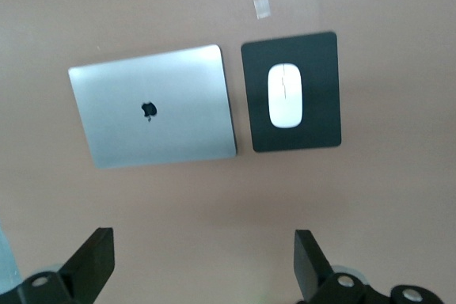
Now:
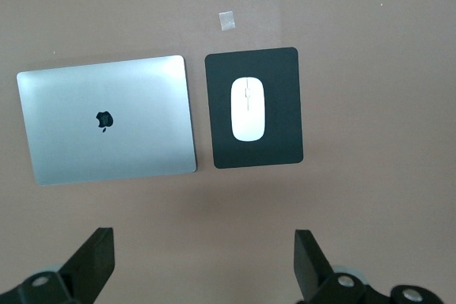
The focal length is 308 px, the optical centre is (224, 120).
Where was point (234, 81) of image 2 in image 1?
[271, 68]
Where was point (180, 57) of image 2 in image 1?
[217, 46]
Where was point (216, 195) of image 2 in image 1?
[255, 177]
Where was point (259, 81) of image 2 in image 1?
[296, 67]
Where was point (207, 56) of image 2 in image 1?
[243, 44]
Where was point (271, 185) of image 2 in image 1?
[309, 168]
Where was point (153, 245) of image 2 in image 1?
[199, 219]
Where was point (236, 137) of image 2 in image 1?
[273, 123]
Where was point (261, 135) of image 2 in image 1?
[299, 121]
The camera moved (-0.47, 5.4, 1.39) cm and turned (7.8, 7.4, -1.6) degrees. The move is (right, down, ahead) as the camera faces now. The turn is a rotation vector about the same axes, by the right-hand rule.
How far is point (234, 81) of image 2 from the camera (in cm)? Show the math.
Same point in image 1: (271, 68)
Lens distortion: small
With the camera's turn undone = (271, 68) rotated by (-7.8, -7.4, 1.6) degrees = (231, 112)
Disparity in y = 112 - 81 = 31 px
Pixels from centre = 112 - 120 = -8 px
Depth = (focal length * move down - pixels from centre * move ahead) / disparity = (308 * 5.4 - (-8) * 1.39) / 31 = (1663.2 - (-11.12)) / 31 = 1674.32 / 31 = 54.0 cm
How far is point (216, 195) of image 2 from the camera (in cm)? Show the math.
Same point in image 1: (255, 177)
Lens distortion: small
With the camera's turn undone = (255, 177) rotated by (-7.8, -7.4, 1.6) degrees = (213, 222)
Disparity in y = 222 - 195 = 27 px
Pixels from centre = 222 - 120 = 102 px
Depth = (focal length * move down - pixels from centre * move ahead) / disparity = (308 * 5.4 - 102 * 1.39) / 27 = (1663.2 - 141.78) / 27 = 1521.42 / 27 = 56.3 cm
